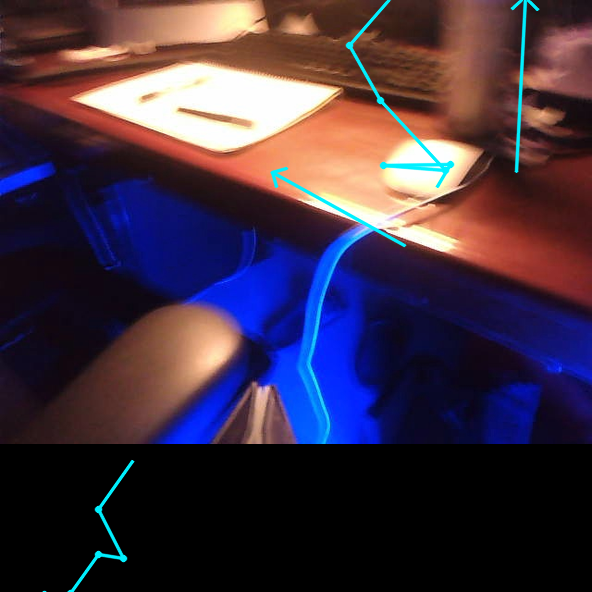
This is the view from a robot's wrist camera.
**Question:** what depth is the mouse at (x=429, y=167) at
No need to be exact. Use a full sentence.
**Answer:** The mouse at (x=429, y=167) appears at a camera distance of 16 inches.

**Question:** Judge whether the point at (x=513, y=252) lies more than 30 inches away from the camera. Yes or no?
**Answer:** No

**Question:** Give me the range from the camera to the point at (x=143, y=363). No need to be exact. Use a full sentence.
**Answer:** Measured from the camera, the point at (x=143, y=363) is 12 inches away.

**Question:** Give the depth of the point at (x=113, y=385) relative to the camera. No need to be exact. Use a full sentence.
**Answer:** The range from the camera to the point at (x=113, y=385) is 11 inches.

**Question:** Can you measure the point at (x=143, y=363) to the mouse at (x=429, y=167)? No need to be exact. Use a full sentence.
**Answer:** The mouse at (x=429, y=167) lies at a distance from the point at (x=143, y=363) of about 12 inches.

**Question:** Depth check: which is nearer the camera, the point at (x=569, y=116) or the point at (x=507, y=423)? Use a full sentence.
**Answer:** Depth-wise, of the point at (x=569, y=116) and the point at (x=507, y=423), the nearer is the point at (x=569, y=116).

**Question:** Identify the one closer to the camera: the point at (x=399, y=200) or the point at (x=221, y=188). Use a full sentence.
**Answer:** Between the point at (x=399, y=200) and the point at (x=221, y=188), the lens is nearest to the point at (x=399, y=200).

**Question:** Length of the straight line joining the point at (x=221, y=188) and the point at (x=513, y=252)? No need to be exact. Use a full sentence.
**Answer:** The distance separating the point at (x=221, y=188) and the point at (x=513, y=252) is roughly 11 inches.

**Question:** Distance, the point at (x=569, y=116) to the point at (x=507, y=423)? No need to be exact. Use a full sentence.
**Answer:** The segment joining the point at (x=569, y=116) and the point at (x=507, y=423) has a length of 18 inches.

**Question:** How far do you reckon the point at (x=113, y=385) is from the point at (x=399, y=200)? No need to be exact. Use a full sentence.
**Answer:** The distance from the point at (x=113, y=385) to the point at (x=399, y=200) is 10 inches.

